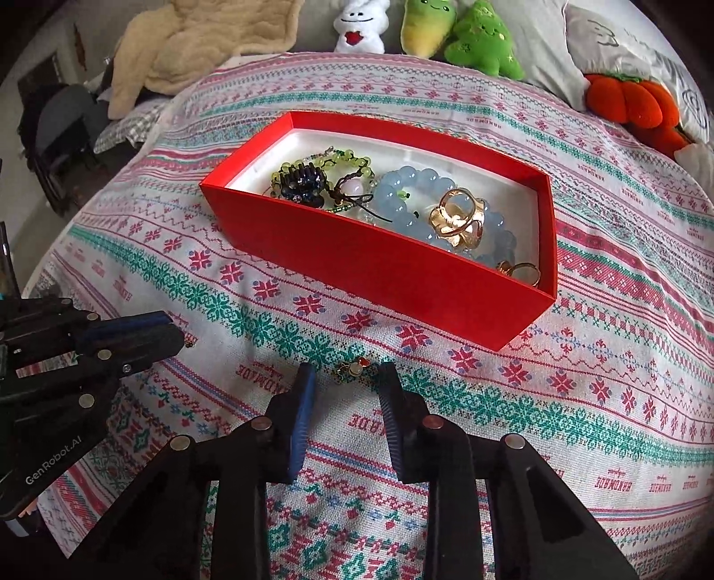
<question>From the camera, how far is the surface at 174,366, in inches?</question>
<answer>5 in.</answer>
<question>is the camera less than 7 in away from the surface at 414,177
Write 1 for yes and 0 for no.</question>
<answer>1</answer>
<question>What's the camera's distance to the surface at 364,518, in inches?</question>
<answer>4 in.</answer>
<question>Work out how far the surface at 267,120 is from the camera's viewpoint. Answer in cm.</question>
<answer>24 cm.</answer>
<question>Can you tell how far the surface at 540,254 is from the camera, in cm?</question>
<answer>11 cm.</answer>
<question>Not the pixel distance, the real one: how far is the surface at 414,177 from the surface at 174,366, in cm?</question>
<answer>18 cm.</answer>
